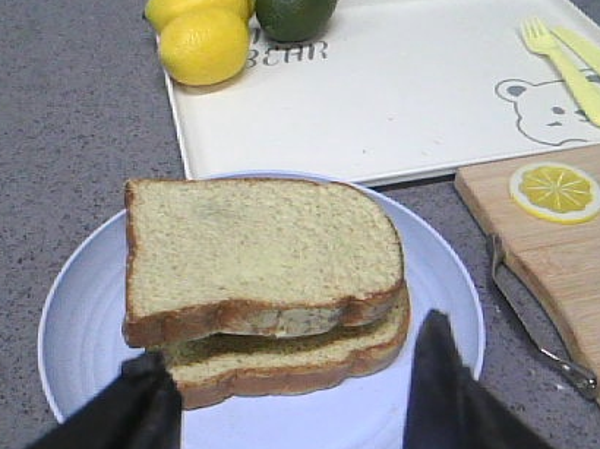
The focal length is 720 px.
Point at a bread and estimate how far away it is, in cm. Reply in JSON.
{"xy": [253, 256], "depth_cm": 35.4}
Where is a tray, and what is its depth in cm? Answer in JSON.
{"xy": [419, 84], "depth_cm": 58.3}
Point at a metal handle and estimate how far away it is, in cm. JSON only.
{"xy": [578, 376], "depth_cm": 36.2}
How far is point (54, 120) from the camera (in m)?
0.55
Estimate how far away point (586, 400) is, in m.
0.36
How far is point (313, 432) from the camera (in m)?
0.35
